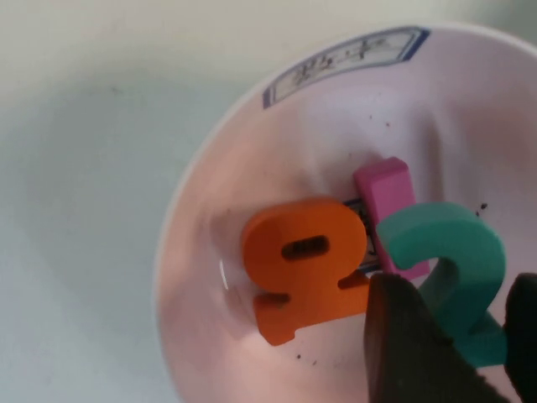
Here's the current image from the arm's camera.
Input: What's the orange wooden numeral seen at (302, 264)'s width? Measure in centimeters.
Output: Approx. 3.4 cm
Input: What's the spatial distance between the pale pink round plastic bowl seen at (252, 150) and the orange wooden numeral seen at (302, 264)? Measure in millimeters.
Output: Approx. 37 mm
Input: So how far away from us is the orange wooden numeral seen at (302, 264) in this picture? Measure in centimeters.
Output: Approx. 15.2 cm
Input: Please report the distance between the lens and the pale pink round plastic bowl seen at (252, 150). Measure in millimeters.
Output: Approx. 154 mm
